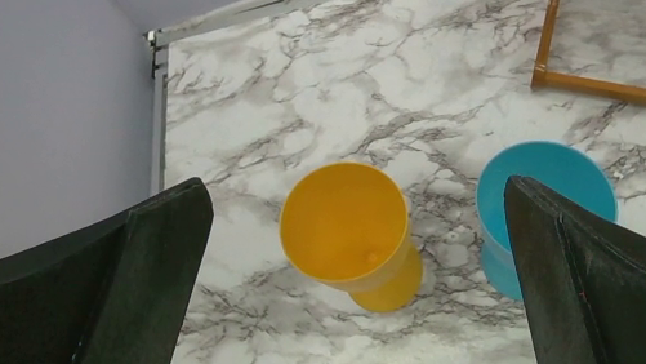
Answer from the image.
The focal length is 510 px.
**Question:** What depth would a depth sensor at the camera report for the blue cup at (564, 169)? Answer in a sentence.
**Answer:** From the lens, the blue cup at (564, 169) is about 33.5 centimetres away.

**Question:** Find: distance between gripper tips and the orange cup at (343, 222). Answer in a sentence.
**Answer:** The straight-line distance between the gripper tips and the orange cup at (343, 222) is 25.2 centimetres.

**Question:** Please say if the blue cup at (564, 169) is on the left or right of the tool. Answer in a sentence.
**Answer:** The side of the gripper that the blue cup at (564, 169) is on is the right.

